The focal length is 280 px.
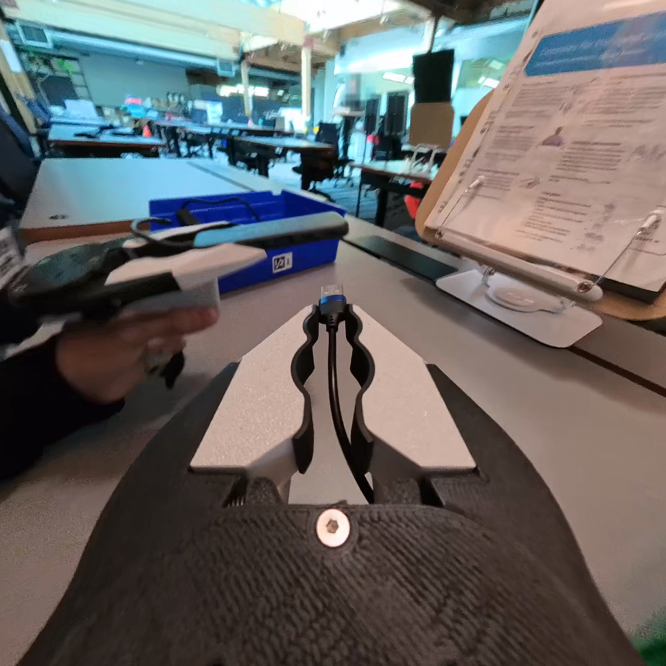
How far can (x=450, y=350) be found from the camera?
1.207ft

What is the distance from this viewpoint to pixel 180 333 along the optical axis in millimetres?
221

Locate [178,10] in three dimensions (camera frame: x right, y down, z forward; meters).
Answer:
(-2.510, -5.255, 4.549)

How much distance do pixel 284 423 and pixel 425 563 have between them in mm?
42

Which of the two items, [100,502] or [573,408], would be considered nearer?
[100,502]

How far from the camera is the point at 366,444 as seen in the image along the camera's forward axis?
71 mm

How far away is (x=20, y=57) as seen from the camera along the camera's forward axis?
4.289 m

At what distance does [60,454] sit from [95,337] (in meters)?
0.110

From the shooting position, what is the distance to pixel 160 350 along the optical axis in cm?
23.0

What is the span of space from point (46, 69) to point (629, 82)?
749.0 cm

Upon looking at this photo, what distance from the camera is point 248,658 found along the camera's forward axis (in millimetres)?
37

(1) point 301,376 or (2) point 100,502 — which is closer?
(1) point 301,376

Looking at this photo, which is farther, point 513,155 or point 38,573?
point 513,155

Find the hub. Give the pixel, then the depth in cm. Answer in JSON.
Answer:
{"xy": [274, 229], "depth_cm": 21.9}

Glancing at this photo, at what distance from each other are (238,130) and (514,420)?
16.073 ft

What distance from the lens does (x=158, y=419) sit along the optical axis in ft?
0.843

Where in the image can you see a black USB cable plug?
(331,301)

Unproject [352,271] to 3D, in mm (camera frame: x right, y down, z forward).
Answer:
(39, -120, 548)

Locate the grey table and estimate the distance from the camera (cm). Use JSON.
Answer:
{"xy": [504, 414], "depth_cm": 28.7}

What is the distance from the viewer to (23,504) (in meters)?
0.195
